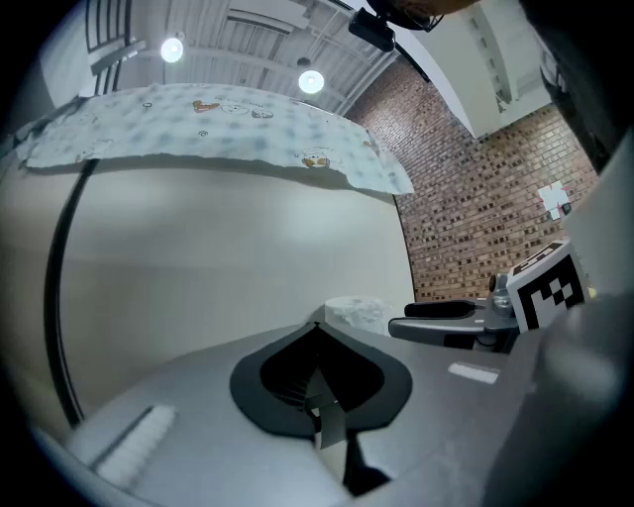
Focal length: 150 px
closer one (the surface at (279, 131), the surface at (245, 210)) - The surface at (245, 210).
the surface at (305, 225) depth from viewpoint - 0.298 m.
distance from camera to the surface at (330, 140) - 0.361 m.
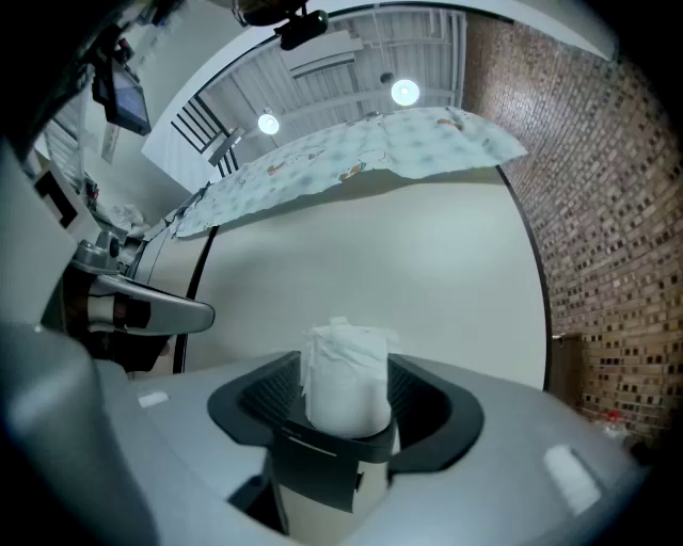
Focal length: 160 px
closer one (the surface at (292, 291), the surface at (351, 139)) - The surface at (292, 291).
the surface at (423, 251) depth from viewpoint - 0.232 m.
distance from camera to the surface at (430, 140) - 0.301 m.
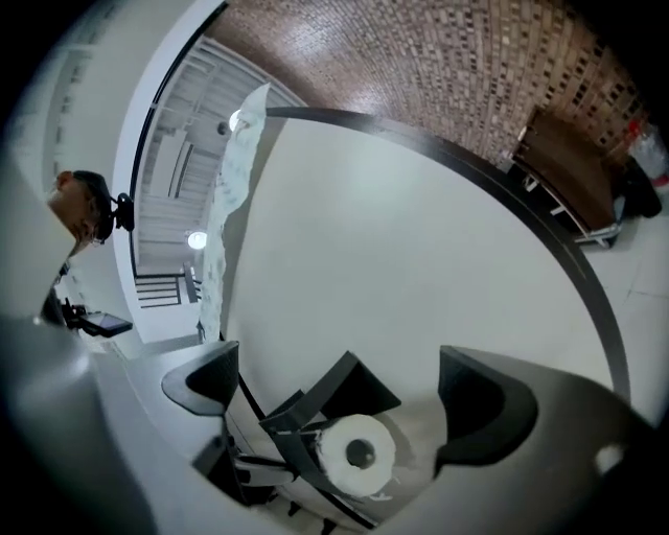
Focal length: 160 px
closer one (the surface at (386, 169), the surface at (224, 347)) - The surface at (224, 347).
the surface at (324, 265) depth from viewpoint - 0.203 m.
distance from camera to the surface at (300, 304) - 0.239 m.
